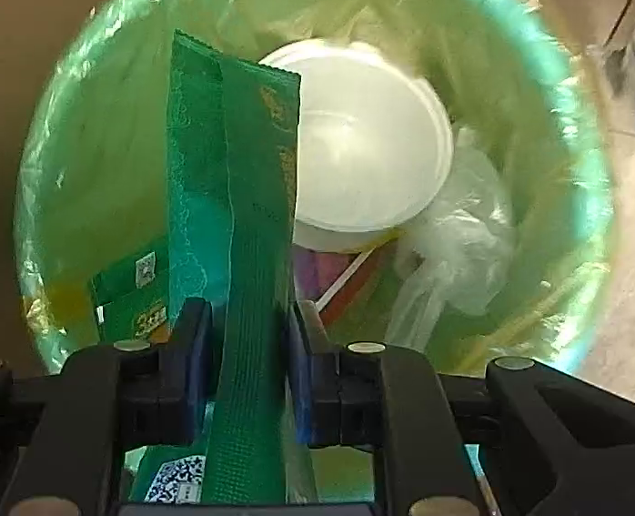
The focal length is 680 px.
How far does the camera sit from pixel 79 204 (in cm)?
39.2

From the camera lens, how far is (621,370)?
0.683 meters

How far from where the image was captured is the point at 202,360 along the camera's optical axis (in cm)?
10.7

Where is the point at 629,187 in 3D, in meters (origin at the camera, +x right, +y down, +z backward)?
(0.343, -0.068, -0.689)

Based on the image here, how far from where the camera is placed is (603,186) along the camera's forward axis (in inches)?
11.60

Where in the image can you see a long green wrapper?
(237,177)

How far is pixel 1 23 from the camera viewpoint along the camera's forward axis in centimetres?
37.3

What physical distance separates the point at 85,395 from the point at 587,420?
64 millimetres

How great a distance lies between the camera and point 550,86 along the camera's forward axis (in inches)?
11.28

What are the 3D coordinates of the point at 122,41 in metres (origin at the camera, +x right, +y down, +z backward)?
(-0.110, -0.122, -0.361)

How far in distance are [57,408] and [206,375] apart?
34 mm

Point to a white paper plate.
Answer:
(365,140)

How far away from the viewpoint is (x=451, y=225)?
15.81 inches

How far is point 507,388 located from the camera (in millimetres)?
89

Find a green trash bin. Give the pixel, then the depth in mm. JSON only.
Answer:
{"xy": [555, 49], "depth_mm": 286}
